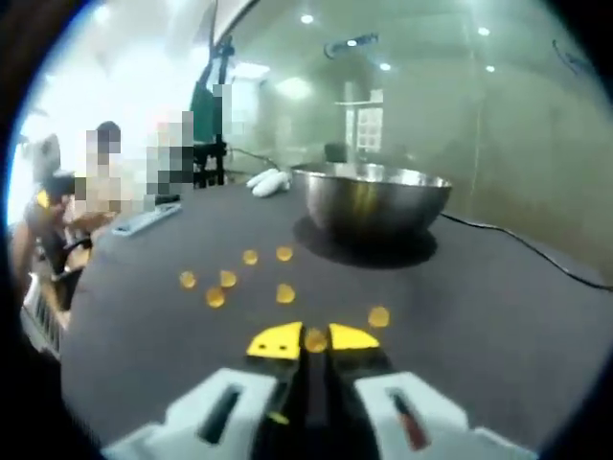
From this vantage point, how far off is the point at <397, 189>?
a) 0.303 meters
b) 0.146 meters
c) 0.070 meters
b)
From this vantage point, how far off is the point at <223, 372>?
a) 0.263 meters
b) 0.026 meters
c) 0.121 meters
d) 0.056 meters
d)
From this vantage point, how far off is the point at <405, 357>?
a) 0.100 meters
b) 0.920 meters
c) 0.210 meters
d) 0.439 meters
a)
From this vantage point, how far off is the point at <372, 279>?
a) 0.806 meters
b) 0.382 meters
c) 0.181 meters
c)
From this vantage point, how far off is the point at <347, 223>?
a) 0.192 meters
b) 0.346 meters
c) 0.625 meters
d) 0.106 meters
a)
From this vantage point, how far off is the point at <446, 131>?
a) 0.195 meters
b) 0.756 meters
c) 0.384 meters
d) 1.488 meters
c)
